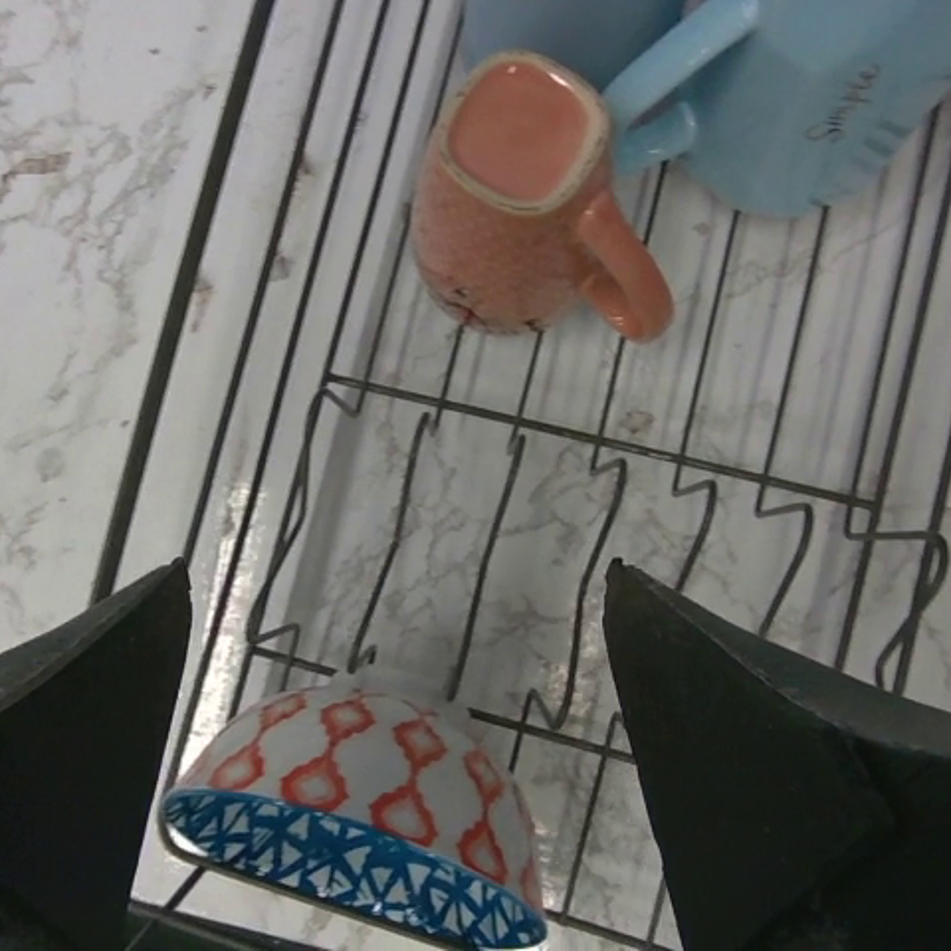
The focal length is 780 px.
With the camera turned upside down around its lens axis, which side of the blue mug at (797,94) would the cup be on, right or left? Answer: right
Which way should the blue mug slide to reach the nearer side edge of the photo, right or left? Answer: right
